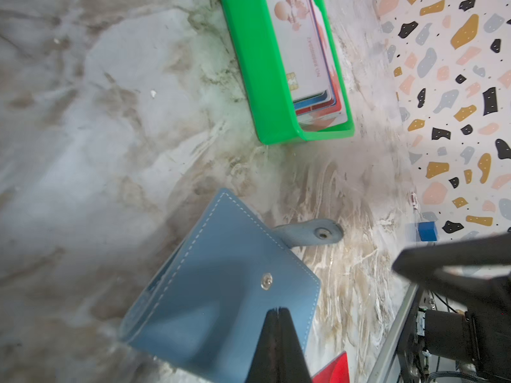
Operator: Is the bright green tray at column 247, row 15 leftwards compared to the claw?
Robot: Yes.
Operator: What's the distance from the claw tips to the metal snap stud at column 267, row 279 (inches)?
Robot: Approx. 0.7 in.
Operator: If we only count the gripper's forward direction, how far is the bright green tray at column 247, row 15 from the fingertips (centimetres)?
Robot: Approx. 10.8 cm.
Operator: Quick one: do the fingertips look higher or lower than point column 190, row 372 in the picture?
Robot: Higher.
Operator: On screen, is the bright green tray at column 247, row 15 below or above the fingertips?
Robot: Above.
